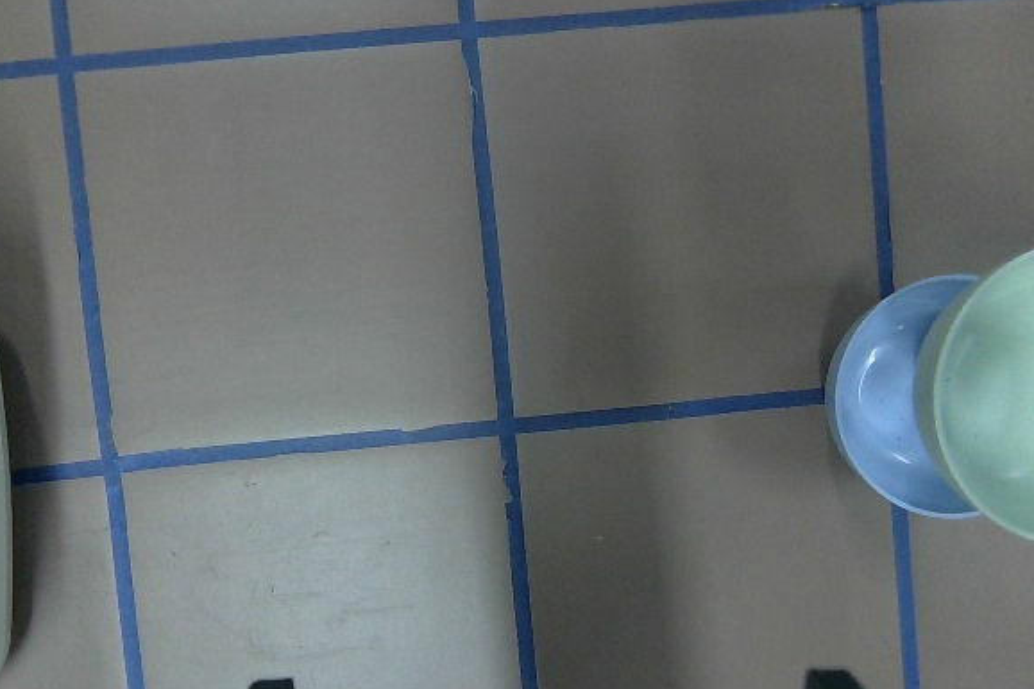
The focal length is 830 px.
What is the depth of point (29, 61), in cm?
49.3
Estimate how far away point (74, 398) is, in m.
0.500
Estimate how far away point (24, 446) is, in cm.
50.0
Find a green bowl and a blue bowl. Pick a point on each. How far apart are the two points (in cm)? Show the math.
Green bowl: at (983, 365), depth ≈ 47.6 cm
Blue bowl: at (872, 410), depth ≈ 49.6 cm
Offset in the image plane ≈ 6.1 cm
Depth offset = 49.6 - 47.6 = 2.0 cm
Distance = √(offset in the image plane² + depth offset²) = √(6.1² + 2.0²) = 6.4 cm
